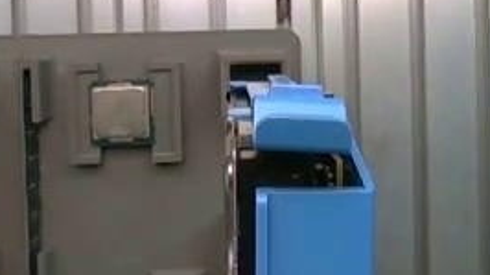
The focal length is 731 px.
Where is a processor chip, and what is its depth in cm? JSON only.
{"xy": [120, 113], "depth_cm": 42.0}
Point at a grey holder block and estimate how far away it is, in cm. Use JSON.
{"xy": [52, 180], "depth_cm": 43.2}
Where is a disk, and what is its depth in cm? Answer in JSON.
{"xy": [310, 224], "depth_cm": 11.4}
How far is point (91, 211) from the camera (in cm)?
43.3
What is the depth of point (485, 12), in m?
0.443
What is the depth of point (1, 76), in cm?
42.6
